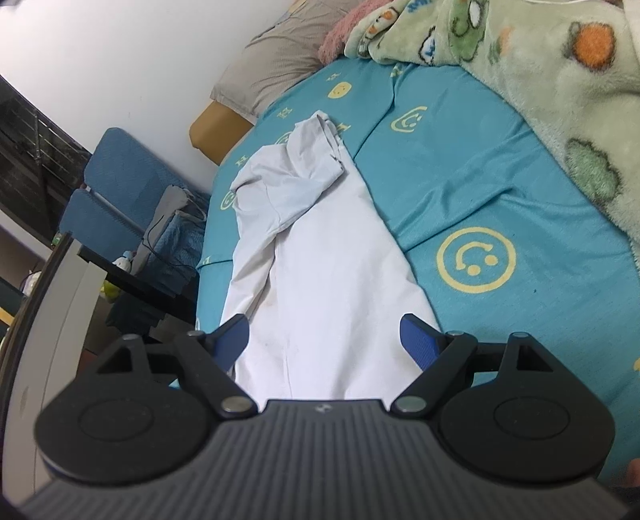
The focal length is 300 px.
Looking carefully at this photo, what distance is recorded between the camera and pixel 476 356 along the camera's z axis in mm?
84

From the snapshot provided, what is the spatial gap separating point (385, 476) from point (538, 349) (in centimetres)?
6.5

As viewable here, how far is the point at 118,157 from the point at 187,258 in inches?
25.68

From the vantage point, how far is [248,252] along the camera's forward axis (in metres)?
0.448

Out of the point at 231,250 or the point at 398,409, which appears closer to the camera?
the point at 398,409

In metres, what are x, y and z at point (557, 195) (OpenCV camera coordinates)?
(0.232, -0.051, 0.227)

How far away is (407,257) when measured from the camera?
29.5 centimetres

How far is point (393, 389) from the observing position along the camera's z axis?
222mm

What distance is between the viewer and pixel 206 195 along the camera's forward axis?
1.395 metres

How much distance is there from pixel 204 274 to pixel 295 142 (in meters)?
0.349

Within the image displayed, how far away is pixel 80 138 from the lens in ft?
3.418

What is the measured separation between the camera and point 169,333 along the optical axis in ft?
4.878

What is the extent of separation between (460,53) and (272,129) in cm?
59.8

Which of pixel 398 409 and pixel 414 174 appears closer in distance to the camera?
pixel 398 409

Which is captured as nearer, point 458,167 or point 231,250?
point 458,167

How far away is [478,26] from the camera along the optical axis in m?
0.319

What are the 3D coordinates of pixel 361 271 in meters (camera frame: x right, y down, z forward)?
(0.037, 0.024, 0.297)

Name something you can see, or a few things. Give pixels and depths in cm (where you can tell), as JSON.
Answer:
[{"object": "green blanket", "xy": [560, 80]}, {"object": "pillow", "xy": [276, 68], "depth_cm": 91.6}]
